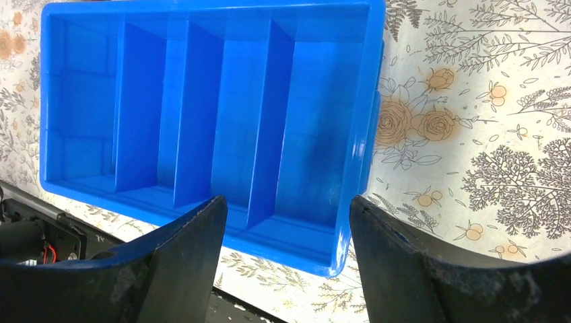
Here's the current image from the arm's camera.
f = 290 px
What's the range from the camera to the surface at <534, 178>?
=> about 23.1 cm
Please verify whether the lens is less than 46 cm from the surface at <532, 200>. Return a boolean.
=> true
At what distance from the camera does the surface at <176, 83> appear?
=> about 34.4 cm
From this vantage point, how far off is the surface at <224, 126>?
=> about 32.1 cm
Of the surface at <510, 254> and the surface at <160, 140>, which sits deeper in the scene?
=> the surface at <160, 140>
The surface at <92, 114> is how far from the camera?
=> about 35.0 cm
